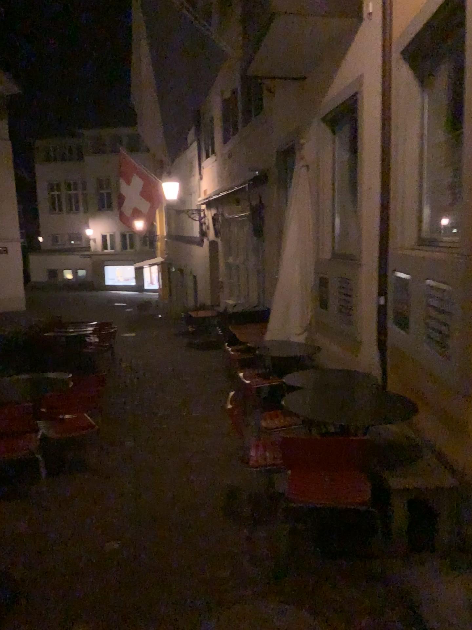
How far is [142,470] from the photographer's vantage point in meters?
4.28

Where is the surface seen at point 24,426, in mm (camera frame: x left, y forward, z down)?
(1436, 3586, 803)

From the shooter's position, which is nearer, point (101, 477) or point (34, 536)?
point (34, 536)

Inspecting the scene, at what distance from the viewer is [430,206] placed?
366 cm

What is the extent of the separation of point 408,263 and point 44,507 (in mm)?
3033

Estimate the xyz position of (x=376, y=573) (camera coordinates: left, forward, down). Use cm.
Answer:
(-71, 266, 134)

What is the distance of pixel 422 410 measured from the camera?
3.44 m

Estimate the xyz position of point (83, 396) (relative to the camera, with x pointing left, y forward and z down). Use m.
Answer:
(1.16, 4.03, 0.68)

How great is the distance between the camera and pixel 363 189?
4.81m

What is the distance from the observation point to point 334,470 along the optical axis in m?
2.53

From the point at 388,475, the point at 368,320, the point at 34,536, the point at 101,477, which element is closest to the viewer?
the point at 388,475

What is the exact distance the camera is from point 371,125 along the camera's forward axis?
4.60 meters

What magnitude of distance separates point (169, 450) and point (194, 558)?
1.87 meters

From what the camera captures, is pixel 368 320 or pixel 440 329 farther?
pixel 368 320

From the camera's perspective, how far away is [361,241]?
16.0ft

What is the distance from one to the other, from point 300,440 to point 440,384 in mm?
1047

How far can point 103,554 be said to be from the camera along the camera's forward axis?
301 centimetres

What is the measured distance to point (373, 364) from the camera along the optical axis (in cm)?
479

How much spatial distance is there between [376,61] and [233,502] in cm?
369

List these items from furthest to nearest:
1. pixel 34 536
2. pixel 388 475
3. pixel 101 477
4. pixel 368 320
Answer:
1. pixel 368 320
2. pixel 101 477
3. pixel 34 536
4. pixel 388 475

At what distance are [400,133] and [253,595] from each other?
3152 millimetres

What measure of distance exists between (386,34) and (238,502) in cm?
373
